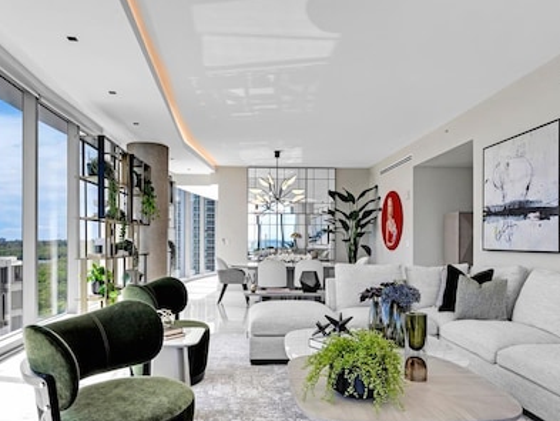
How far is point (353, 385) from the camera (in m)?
2.107
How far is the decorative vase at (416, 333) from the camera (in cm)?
244.2
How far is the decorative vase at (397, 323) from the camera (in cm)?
268.2
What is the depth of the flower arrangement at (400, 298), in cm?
264.8
